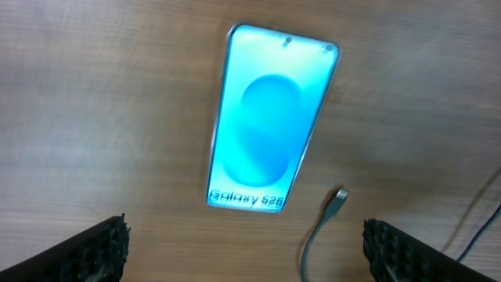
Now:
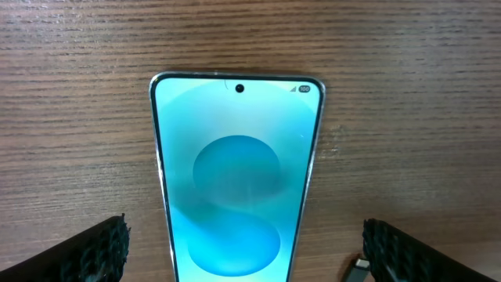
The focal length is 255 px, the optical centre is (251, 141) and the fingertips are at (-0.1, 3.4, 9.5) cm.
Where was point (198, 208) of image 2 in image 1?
[239, 127]
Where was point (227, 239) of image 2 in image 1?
[252, 154]
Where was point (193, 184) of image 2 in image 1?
[240, 108]
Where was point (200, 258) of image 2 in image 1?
[230, 167]
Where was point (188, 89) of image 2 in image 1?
[255, 36]
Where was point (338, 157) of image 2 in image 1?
[339, 107]
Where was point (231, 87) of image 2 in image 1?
[283, 38]
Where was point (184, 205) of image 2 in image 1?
[230, 123]
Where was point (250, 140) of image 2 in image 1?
[285, 81]
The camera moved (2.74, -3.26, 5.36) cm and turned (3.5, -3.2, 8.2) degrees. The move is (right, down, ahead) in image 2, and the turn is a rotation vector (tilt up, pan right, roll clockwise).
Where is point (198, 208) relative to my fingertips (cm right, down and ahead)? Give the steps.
In image 1: (239, 127)
Lens distortion: small
With the camera's turn undone = (239, 127) rotated by (-3.5, 3.2, -8.2) degrees = (252, 143)
Disparity in y = 143 - 208 = -65 px
Pixels from centre = 143 - 141 = 2 px
Depth = (focal length × move down - pixels from centre × move ahead) / disparity = (255 × (-3.26) - 2 × 5.36) / (-65) = (-831.3 - 10.72) / (-65) = -842.02 / (-65) = 13.0 cm
Right of the camera = (x - centre x) × depth / focal length = (198 - 251) × 13.0 / 255 = -2.7 cm
Down from the camera = (y - centre y) × depth / focal length = (208 - 141) × 13.0 / 255 = 3.4 cm
From the fingertips = (right, down, depth) - fingertips = (-2.7, 3.4, 13.0) - (-0.1, 3.4, 9.5) = (-2.6, 0.0, 3.5) cm
Between the fingers? no
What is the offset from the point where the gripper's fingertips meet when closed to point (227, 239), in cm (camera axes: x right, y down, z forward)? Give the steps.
In image 1: (252, 154)
Lens distortion: small
With the camera's turn undone = (252, 154) rotated by (-3.5, 3.2, -8.2) degrees = (269, 168)
Disparity in y = 168 - 239 = -71 px
Pixels from centre = 168 - 141 = 27 px
Depth = (focal length × move down - pixels from centre × move ahead) / disparity = (255 × (-3.26) - 27 × 5.36) / (-71) = (-831.3 - 144.72) / (-71) = -976.02 / (-71) = 13.7 cm
Right of the camera = (x - centre x) × depth / focal length = (227 - 251) × 13.7 / 255 = -1.3 cm
Down from the camera = (y - centre y) × depth / focal length = (239 - 141) × 13.7 / 255 = 5.3 cm
From the fingertips = (right, down, depth) - fingertips = (-1.3, 5.3, 13.7) - (-0.1, 3.4, 9.5) = (-1.2, 1.9, 4.2) cm
Between the fingers? no
